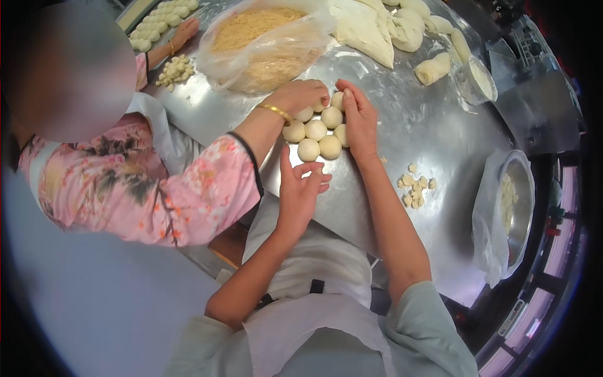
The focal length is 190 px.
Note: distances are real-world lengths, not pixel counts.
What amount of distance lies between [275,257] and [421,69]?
1.844ft

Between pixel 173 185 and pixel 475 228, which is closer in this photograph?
pixel 173 185

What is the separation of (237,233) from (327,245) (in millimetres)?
266

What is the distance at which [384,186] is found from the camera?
32.0 cm

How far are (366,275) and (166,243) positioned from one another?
1.684 ft

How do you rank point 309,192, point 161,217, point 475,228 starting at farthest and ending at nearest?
1. point 475,228
2. point 309,192
3. point 161,217

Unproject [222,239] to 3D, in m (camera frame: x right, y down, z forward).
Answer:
(-0.231, 0.172, 0.543)

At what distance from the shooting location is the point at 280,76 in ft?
1.223

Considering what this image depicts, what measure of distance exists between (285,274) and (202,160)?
340 mm

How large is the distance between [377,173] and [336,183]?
0.319ft

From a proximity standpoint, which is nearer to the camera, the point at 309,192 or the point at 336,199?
the point at 309,192

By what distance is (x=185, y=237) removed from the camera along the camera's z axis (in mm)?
167

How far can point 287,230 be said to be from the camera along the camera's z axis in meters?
0.299

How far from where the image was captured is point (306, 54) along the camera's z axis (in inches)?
14.08

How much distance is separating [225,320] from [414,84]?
69.2cm

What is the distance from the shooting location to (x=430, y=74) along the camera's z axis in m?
0.356

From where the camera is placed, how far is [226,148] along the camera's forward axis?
0.197 m

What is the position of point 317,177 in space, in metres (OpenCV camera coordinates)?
(0.032, -0.010, 0.319)

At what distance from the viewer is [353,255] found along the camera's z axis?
0.503 meters

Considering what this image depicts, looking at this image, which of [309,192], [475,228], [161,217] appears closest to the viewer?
[161,217]

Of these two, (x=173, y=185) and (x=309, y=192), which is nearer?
(x=173, y=185)

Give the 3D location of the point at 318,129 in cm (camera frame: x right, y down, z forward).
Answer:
(3.8, -10.3, 36.1)

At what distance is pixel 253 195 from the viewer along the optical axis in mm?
248
